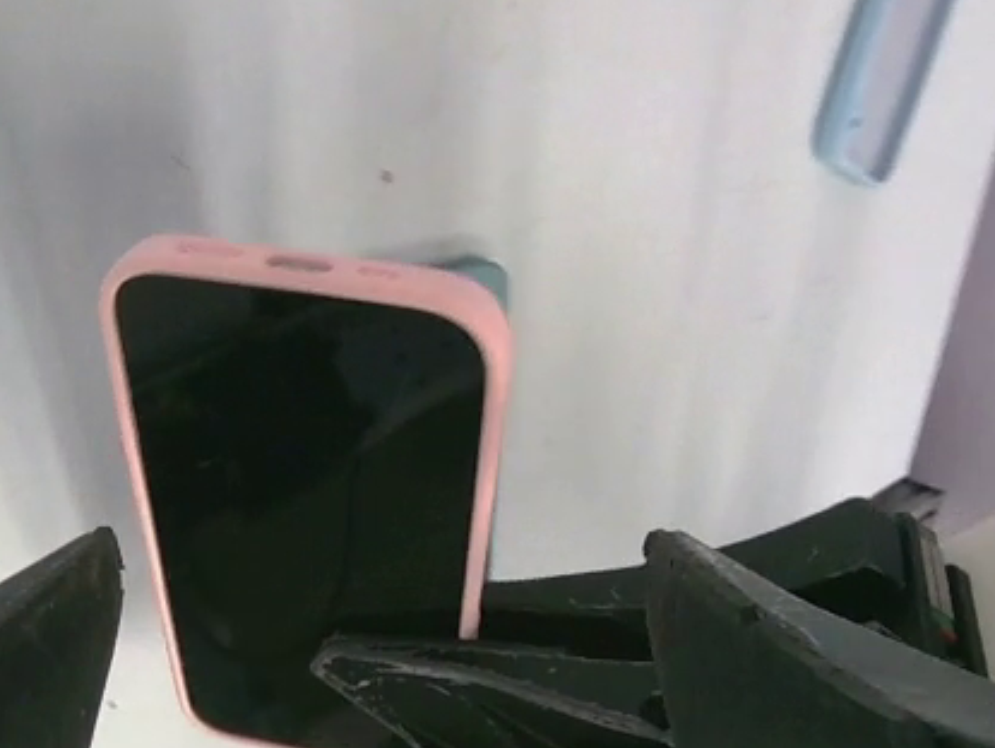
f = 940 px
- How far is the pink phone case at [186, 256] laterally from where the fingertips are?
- 33 mm to the left
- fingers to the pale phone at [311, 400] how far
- about 39 mm
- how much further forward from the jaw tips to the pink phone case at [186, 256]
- about 47 mm
